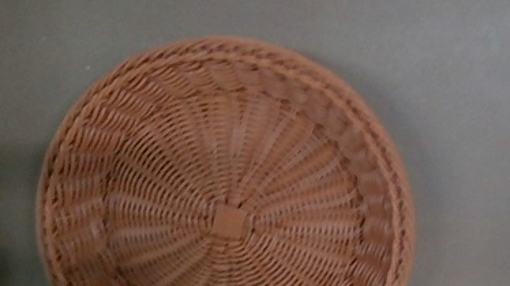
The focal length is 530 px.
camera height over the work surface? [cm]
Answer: 44.7
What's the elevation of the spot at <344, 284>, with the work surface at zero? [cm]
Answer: 1.9
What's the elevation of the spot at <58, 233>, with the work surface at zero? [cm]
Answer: 4.8
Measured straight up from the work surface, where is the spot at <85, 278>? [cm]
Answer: 3.9
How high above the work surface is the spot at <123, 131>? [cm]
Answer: 2.3
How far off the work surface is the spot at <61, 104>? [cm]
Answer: 0.0
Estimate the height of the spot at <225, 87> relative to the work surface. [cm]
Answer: 2.2
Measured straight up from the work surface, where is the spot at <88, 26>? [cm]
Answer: 0.0
